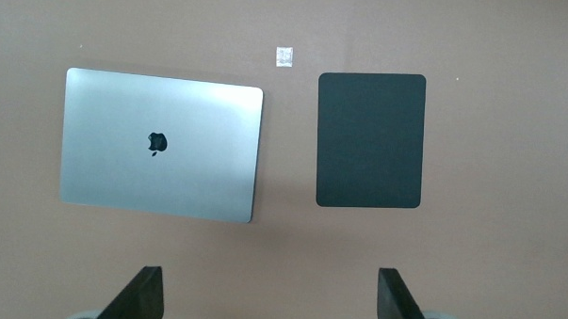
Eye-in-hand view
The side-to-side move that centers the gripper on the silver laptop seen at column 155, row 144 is 202mm to the left.
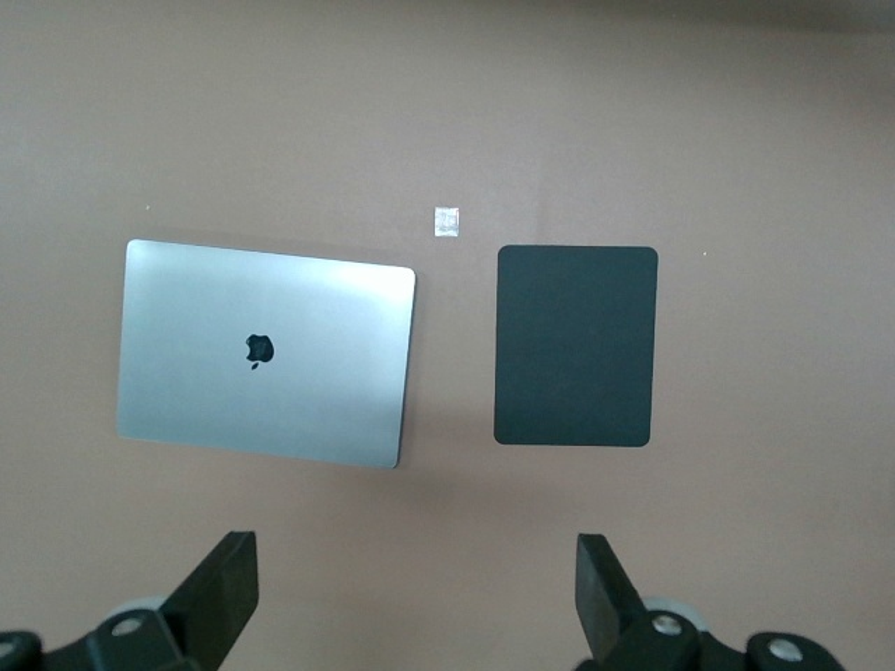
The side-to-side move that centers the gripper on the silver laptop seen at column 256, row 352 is 193mm to the left.
